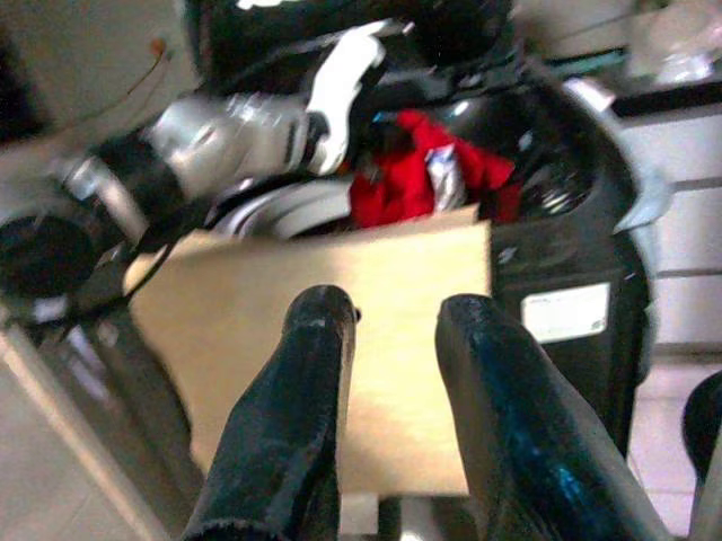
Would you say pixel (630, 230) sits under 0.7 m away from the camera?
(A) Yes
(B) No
A
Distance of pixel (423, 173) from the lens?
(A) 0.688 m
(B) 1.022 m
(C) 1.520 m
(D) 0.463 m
D
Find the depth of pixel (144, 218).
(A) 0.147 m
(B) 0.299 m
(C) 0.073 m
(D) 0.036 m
B
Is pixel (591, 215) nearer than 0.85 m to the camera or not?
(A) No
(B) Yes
B
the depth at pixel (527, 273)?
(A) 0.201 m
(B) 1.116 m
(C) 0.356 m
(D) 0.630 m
C
